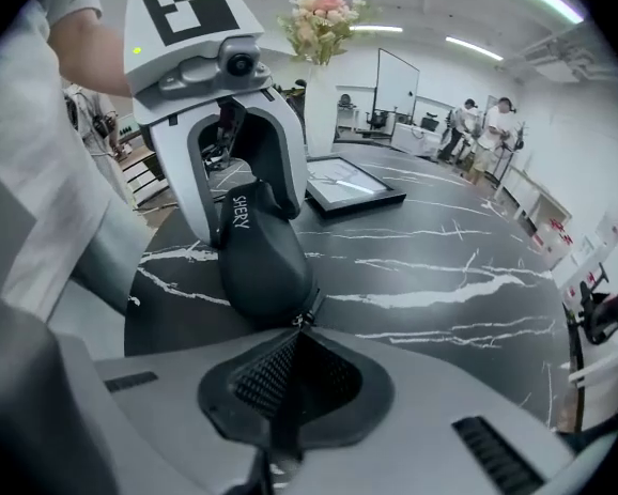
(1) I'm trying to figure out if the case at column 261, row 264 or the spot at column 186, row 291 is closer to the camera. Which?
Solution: the case at column 261, row 264
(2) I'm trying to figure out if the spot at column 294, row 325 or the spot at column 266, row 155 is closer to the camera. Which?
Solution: the spot at column 294, row 325
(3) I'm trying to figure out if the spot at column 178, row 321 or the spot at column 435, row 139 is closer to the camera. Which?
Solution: the spot at column 178, row 321
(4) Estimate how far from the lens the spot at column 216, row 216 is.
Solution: about 0.096 m
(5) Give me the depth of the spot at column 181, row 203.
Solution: about 0.082 m
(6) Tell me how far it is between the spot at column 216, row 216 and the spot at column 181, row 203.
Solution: about 0.024 m
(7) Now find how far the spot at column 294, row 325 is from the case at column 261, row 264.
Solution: about 0.051 m
